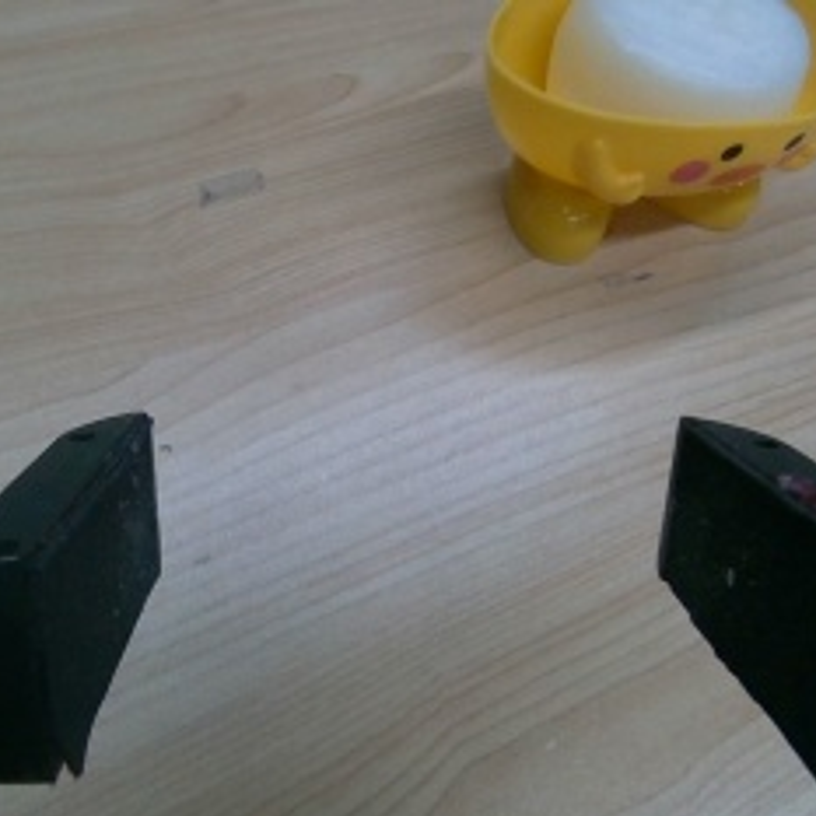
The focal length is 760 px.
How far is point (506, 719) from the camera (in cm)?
16.3
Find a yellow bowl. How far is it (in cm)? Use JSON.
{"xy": [600, 159], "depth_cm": 19.4}
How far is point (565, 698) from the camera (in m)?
0.167
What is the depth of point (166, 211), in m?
0.225
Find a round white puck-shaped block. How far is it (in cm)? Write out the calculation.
Pixel: (667, 61)
Opposite edges: (551, 61), (807, 61)
Apparent size = 807 - 551 = 256 px
Real size ≈ 6.5 cm
Distance = focal length × real size / apparent size = 760 × 6.5 / 256 = 19.3 cm
